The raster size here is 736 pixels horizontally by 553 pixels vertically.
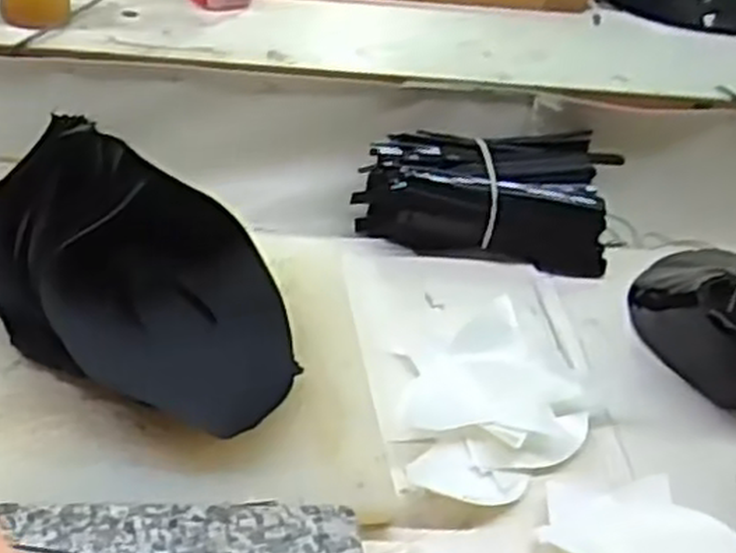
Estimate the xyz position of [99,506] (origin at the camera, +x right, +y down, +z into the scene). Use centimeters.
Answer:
(-15.8, 13.5, 49.8)

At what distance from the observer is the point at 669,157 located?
0.904 m

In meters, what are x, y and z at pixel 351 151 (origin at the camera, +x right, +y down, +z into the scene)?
(-0.018, -0.114, 0.837)

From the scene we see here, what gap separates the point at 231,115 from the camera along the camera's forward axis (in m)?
0.822

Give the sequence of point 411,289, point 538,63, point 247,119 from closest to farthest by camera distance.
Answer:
point 411,289, point 247,119, point 538,63

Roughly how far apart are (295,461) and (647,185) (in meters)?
0.518

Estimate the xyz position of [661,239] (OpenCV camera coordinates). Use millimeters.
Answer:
(286, -34, 935)

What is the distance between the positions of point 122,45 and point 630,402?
541 millimetres

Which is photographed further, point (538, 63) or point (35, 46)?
point (538, 63)

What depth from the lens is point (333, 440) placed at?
1.895 feet

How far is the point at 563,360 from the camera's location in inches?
28.18

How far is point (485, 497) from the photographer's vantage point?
0.570 m

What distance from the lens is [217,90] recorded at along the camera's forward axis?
2.686 feet

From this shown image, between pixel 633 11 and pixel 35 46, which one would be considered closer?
pixel 35 46

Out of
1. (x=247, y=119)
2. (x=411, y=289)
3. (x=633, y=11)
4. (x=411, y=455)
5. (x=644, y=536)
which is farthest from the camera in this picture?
(x=633, y=11)

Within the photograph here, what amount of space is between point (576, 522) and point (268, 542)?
0.640 ft

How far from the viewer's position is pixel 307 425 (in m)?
0.581

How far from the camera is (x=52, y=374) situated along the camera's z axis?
57.2 centimetres

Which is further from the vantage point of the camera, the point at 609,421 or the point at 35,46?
the point at 35,46

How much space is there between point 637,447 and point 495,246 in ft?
0.736

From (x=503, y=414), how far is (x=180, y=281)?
0.247 metres

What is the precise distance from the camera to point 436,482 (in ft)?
1.881

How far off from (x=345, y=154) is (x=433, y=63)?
142mm
